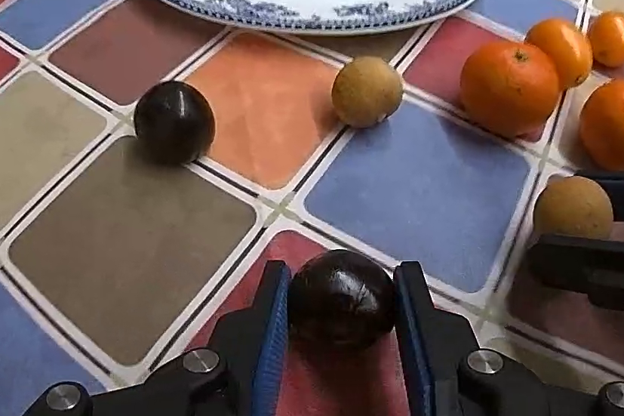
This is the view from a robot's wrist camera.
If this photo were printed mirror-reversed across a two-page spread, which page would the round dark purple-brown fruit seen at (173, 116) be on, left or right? right
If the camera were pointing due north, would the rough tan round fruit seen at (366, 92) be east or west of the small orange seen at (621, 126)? west
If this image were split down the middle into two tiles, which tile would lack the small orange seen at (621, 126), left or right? left
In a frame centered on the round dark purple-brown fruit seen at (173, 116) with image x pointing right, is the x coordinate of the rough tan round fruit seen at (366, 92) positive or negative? positive
